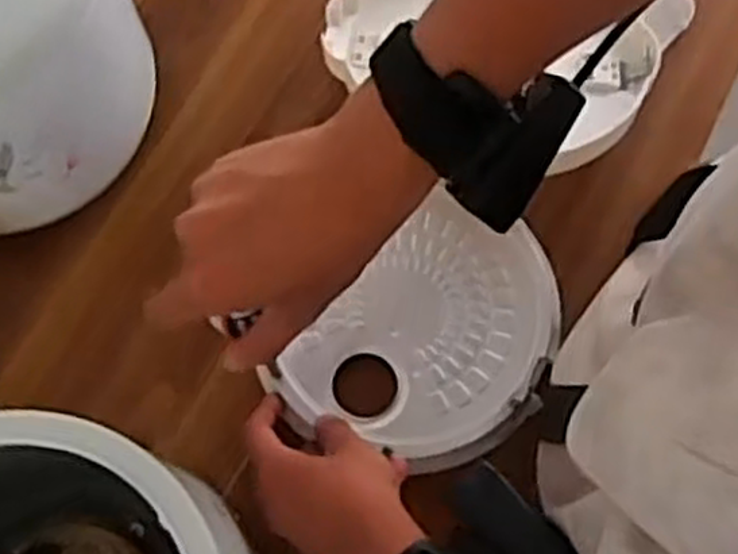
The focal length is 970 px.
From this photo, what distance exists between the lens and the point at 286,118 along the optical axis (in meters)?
0.690

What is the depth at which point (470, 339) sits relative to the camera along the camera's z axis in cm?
62.9

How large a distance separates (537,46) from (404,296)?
11.49 inches

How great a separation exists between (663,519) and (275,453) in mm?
296

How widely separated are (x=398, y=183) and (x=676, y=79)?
0.334 m

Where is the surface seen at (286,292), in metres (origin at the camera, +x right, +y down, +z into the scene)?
(-0.035, 0.006, 0.419)

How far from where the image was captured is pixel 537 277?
0.637m

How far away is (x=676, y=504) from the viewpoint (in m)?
0.282

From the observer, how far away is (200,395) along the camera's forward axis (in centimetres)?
64.8

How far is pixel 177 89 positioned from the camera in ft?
2.386

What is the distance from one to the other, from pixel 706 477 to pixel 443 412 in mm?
351

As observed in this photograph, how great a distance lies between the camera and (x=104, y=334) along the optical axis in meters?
0.664

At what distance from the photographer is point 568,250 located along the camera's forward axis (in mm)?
656

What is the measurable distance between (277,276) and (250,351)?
64mm

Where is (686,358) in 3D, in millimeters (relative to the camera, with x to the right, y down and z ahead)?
(99, 25, 305)

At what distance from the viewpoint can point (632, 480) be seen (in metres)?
0.295

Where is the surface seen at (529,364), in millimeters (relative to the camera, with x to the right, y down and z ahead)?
(102, 54, 622)

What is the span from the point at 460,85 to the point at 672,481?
166 mm
